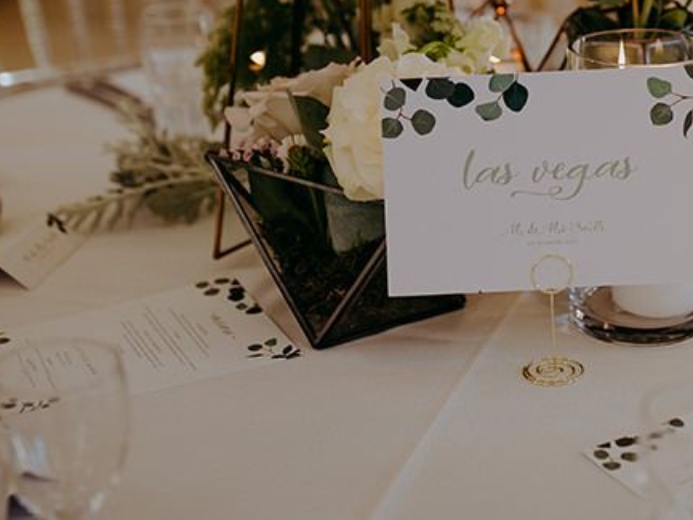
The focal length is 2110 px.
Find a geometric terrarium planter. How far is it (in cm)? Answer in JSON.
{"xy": [316, 207], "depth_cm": 135.4}
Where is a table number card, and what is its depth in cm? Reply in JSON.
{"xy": [548, 176], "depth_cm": 127.5}
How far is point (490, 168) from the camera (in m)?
1.270
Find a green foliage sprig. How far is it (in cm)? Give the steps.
Location: (148, 180)
Edge pixels: (56, 218), (207, 148)
Apparent size = √((207 - 56)² + (218 - 148)²) = 166 px
True size ≈ 12.1 cm
Depth = focal length · true size / apparent size = 2110 · 12.1 / 166 = 153.8 cm
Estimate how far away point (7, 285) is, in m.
1.456
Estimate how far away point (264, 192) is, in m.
1.367
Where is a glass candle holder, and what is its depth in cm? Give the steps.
Location: (639, 298)
Edge pixels: (636, 29), (642, 343)
Apparent size = √((642 - 636)² + (343 - 29)²) = 314 px
True size ≈ 20.1 cm
Depth = focal length · true size / apparent size = 2110 · 20.1 / 314 = 135.1 cm
